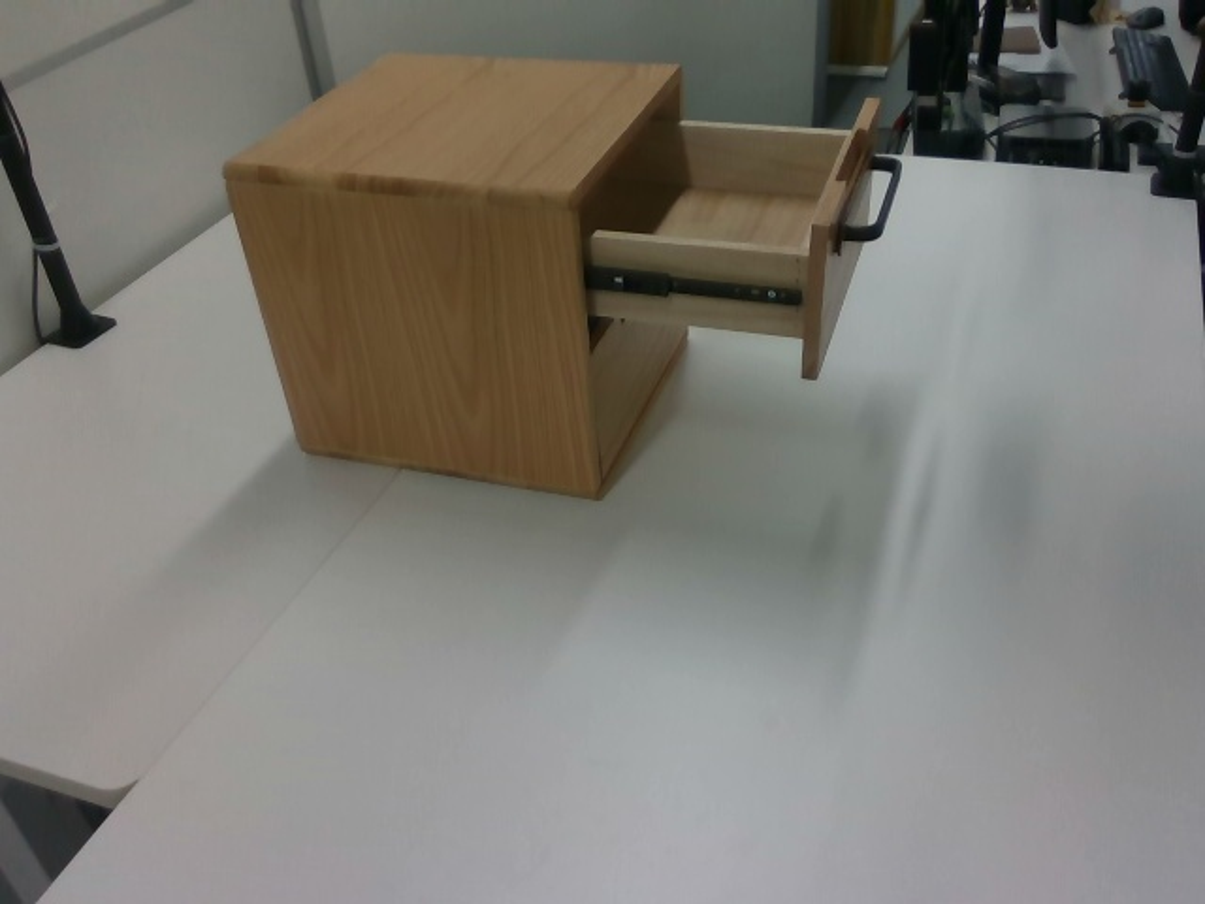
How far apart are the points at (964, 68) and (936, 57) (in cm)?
12.7
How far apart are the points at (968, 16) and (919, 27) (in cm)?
7.8
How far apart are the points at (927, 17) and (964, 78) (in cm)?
12.1
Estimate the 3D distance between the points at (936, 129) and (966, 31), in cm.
9.7
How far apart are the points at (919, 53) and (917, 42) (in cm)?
1.0
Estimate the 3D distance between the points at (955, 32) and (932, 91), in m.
0.06
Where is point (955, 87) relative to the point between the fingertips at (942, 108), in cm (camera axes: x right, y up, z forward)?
2.0, 2.8, 2.6
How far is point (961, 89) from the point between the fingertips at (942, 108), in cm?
4.4
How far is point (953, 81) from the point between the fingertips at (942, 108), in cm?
4.4
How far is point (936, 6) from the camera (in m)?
0.99
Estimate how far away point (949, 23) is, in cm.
100.7
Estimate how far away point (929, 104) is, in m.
1.03
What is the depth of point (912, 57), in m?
1.00
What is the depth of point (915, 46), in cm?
99.2
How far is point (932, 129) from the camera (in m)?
1.05
